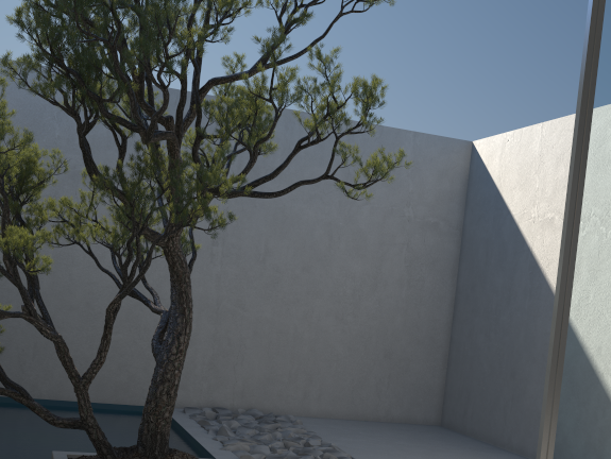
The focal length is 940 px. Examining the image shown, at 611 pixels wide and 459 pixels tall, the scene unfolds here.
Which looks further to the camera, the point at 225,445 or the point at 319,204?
the point at 319,204

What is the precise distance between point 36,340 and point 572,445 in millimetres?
6014

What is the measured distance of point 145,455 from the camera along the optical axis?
16.9 feet

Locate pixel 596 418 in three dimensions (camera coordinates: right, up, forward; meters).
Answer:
(0.85, -0.55, 2.68)

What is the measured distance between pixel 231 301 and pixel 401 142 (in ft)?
7.19

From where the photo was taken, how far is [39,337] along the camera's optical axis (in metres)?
7.86

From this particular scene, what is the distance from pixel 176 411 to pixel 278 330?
119 centimetres

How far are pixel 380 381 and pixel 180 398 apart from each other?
1.90m

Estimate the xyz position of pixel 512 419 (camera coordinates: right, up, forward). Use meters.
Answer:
(1.72, -1.57, 7.67)

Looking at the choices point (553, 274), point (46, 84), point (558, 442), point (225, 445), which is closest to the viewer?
point (558, 442)

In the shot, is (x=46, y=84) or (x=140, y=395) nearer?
(x=46, y=84)

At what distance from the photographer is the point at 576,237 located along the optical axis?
2.67m

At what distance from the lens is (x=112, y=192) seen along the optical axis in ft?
15.4

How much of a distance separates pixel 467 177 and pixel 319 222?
156cm

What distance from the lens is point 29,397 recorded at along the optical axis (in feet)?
16.8

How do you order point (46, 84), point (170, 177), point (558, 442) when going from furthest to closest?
point (170, 177), point (46, 84), point (558, 442)

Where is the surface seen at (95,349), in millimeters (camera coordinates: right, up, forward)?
(-1792, -1019, 7988)

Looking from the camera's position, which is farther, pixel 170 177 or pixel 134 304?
pixel 134 304

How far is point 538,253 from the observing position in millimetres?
7674

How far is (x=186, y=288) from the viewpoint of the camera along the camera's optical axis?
5345 millimetres

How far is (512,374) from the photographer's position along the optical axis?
7.78m

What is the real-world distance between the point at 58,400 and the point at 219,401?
1.38 metres

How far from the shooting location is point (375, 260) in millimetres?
8776
